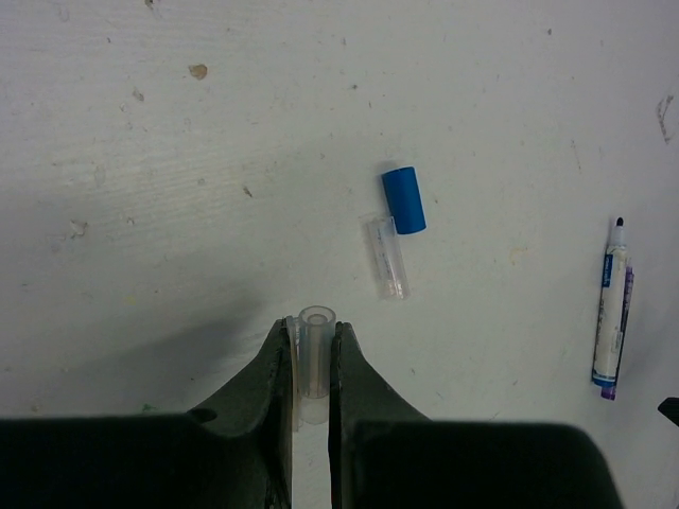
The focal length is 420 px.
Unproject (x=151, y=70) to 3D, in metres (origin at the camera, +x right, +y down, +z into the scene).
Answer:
(-0.068, -0.065, 0.143)

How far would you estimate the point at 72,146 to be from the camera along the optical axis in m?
0.131

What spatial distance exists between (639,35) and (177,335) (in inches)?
17.26

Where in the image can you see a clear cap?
[316,321]

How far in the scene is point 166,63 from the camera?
146 mm

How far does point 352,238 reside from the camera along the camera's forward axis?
19.6 cm

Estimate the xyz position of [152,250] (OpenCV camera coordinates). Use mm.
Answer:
(-69, -2, 147)

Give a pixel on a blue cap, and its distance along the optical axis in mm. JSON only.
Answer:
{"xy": [403, 199], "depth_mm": 198}

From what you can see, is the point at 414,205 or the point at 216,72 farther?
the point at 414,205

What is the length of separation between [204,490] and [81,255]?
0.129 meters

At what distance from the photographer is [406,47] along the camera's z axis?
8.20 inches

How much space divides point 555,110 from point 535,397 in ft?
0.667

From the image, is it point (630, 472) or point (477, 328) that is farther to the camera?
point (630, 472)

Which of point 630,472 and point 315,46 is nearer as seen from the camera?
point 315,46

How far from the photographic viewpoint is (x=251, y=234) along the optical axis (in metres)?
0.167

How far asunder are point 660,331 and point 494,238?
294 mm

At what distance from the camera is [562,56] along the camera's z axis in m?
0.291

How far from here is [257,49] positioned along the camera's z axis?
16.4 cm

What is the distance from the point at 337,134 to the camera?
188mm
